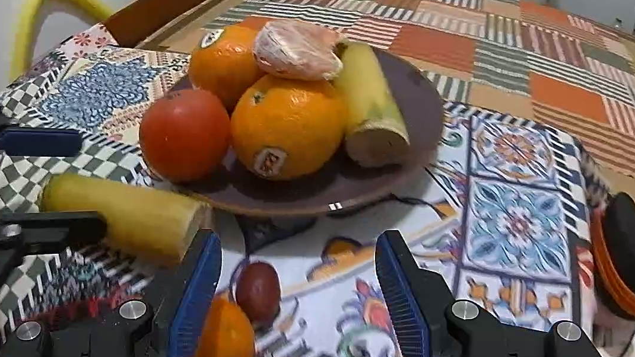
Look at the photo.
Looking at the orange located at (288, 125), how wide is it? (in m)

approximately 0.06 meters

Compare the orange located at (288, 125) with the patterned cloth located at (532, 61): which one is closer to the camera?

the orange

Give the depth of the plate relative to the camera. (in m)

approximately 0.19 meters

